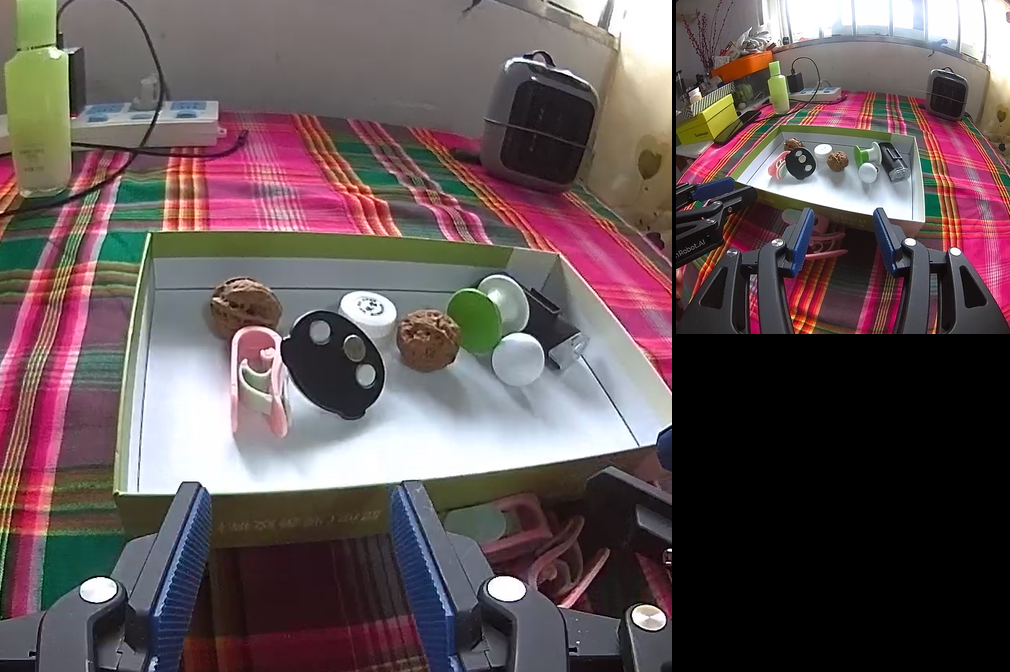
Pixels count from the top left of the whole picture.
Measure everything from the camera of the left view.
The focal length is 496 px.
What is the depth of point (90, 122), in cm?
38.0
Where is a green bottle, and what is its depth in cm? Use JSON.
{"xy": [37, 100], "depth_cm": 27.0}
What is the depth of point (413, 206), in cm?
35.7
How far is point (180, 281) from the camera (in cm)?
24.5
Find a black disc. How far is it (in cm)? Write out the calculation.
Position in the image: (335, 365)
Edges: (291, 328), (376, 400)
Size in the image = √((376 − 291)² + (400 − 328)²) = 111 px
True size ≈ 4.6 cm
Distance from the camera = focal length × true size ÷ size in the image = 496 × 4.6 ÷ 111 = 20.6 cm
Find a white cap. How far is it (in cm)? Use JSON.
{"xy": [369, 315], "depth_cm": 22.3}
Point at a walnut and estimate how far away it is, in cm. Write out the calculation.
Position in the image: (246, 307)
Edges: (206, 317), (277, 296)
Size in the image = √((277 − 206)² + (317 − 296)²) = 74 px
True size ≈ 3.3 cm
Distance from the camera = focal length × true size ÷ size in the image = 496 × 3.3 ÷ 74 = 22.1 cm
